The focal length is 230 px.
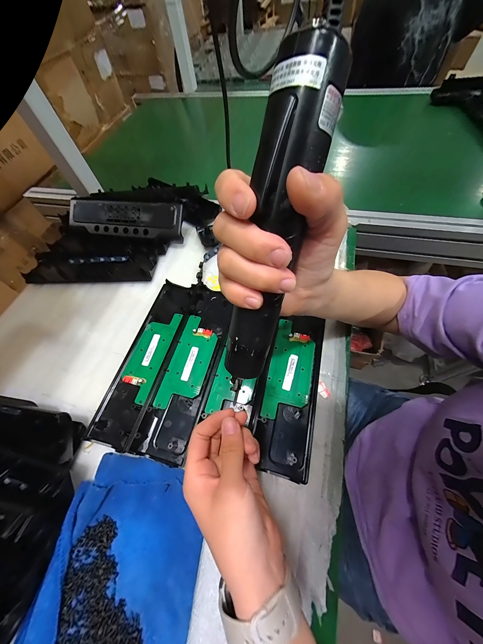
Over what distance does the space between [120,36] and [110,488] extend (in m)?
2.316

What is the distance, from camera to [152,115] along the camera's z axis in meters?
0.908

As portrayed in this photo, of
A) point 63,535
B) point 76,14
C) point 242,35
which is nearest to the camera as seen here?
point 63,535

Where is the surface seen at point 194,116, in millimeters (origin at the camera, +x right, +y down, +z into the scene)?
(-194, -849, 934)

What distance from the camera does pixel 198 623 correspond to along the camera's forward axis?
0.204m

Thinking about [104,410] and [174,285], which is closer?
[104,410]

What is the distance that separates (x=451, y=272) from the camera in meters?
0.476

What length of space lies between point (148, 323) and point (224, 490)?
0.848 feet

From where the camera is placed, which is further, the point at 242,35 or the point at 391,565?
the point at 242,35

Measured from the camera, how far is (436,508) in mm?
234

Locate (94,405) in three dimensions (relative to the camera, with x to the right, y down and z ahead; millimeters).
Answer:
(-200, 113, 309)

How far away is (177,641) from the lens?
19.8 centimetres

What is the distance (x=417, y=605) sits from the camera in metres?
0.273

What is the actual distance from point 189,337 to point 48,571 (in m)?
0.271

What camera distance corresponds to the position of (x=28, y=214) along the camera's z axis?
33.82 inches

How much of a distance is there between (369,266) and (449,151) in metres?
0.380

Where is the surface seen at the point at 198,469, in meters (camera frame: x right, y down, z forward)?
(-0.037, 0.129, 0.198)

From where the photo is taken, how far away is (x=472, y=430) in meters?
0.210

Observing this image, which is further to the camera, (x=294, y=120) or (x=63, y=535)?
(x=63, y=535)

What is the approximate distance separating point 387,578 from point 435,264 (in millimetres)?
534

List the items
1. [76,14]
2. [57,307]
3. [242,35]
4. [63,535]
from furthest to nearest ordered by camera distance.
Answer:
1. [242,35]
2. [76,14]
3. [57,307]
4. [63,535]

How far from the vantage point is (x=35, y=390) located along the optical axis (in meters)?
0.329

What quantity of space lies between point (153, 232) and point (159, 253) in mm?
40
